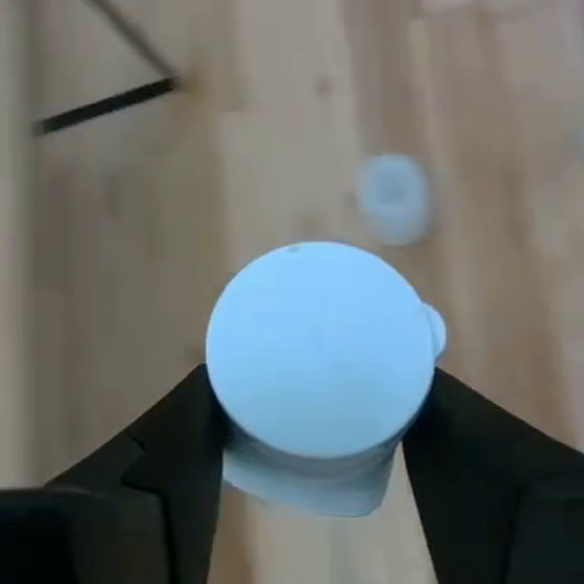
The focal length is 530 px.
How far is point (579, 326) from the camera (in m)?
0.259
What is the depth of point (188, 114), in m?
0.354
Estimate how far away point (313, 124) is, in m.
0.322
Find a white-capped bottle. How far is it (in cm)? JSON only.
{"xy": [320, 365], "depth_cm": 8.4}
